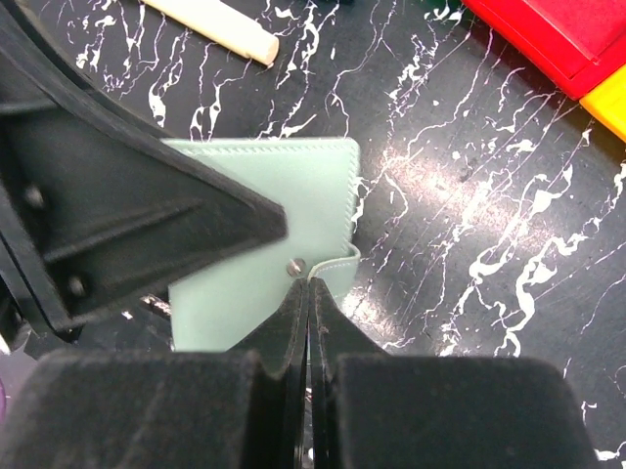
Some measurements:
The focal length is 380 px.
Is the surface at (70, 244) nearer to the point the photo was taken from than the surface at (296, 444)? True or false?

False

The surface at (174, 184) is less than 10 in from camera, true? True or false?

True

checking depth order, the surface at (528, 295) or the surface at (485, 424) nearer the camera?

The surface at (485, 424)

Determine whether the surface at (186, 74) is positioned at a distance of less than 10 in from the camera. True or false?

False

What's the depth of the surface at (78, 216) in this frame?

4.5 in

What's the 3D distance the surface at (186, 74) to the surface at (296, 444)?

15.2 in

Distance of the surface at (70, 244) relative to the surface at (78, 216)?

0.4 in

